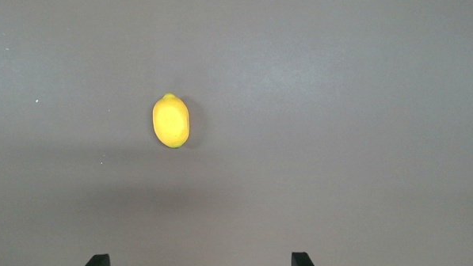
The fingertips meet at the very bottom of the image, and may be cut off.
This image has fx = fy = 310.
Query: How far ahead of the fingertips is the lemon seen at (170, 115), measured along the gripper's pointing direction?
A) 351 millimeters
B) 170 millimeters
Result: A)
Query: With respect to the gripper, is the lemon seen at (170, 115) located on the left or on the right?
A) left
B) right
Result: A)
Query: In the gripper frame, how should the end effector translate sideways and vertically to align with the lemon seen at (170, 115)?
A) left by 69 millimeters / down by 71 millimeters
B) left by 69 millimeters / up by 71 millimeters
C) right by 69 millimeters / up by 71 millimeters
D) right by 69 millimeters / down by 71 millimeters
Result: B)
